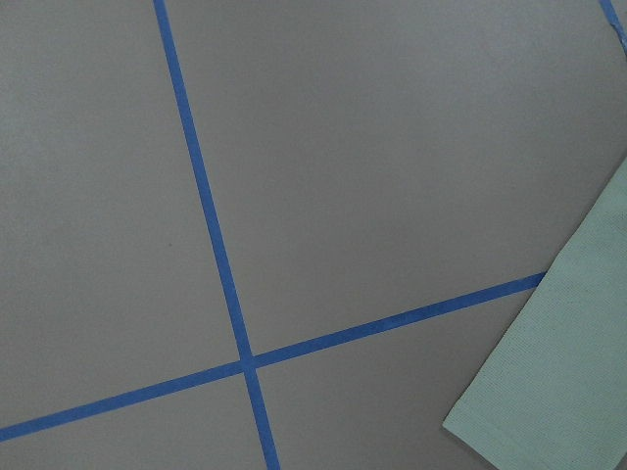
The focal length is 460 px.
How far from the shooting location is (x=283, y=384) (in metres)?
0.365

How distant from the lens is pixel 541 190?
39.0cm

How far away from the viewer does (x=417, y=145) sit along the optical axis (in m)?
0.398

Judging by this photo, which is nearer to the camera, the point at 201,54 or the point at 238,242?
the point at 238,242

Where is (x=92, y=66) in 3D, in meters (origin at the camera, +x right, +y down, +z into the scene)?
(-0.203, -0.157, 0.416)

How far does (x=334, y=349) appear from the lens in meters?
0.369

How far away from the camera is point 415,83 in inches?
16.08

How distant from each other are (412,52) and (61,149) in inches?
12.85

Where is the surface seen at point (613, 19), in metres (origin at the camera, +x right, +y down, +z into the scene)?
(0.276, -0.202, 0.417)

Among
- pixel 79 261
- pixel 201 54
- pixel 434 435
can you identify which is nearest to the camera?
pixel 434 435

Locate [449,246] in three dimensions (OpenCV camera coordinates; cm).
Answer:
(11.3, 0.7, 38.3)

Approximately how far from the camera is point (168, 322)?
37.5cm

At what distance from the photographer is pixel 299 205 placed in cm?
39.1

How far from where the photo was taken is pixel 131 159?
0.400 m

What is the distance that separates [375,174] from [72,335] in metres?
0.287

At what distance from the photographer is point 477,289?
37.6 centimetres

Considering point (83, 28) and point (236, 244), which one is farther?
point (83, 28)

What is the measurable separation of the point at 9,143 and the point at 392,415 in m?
0.404

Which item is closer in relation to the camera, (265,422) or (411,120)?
(265,422)

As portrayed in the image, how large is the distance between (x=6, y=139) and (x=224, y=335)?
264 mm

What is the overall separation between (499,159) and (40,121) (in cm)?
40.7

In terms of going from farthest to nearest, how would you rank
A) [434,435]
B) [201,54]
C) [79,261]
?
[201,54] > [79,261] > [434,435]

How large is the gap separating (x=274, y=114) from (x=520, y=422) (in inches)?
12.84
